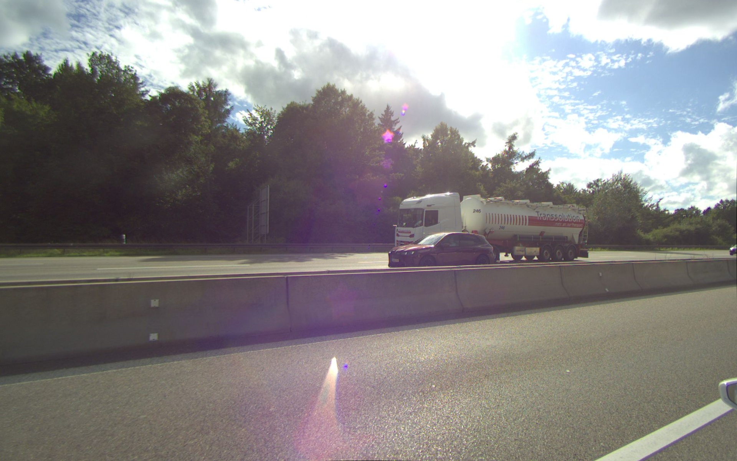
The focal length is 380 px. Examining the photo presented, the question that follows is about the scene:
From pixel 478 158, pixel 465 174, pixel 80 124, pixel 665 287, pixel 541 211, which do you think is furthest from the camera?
pixel 478 158

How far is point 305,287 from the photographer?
240 inches

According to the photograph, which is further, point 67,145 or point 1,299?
point 67,145

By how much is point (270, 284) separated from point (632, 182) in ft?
225

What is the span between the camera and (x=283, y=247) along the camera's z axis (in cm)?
3052

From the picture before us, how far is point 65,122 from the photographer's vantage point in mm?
34395

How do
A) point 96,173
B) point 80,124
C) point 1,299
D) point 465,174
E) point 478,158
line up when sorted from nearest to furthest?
1. point 1,299
2. point 80,124
3. point 96,173
4. point 465,174
5. point 478,158

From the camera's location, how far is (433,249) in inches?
590

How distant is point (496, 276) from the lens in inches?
327

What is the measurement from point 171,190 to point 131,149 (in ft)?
20.3

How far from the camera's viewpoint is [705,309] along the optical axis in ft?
26.1

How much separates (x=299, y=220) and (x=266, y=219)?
6.51 metres

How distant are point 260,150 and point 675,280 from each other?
4665cm

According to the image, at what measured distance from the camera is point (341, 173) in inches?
1736

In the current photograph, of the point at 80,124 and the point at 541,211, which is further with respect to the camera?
the point at 80,124

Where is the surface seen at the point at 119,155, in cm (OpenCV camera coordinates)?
(-2392, -716, 3591)

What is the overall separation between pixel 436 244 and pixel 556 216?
1411 cm

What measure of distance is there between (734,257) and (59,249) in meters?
34.8

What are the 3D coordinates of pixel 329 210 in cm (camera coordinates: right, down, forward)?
(-429, -222, 3843)

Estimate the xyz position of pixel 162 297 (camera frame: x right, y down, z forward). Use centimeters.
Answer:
(-280, 82, 507)

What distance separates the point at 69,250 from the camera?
75.8 feet

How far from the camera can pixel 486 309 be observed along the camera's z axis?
754 centimetres

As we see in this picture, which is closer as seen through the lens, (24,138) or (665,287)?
(665,287)
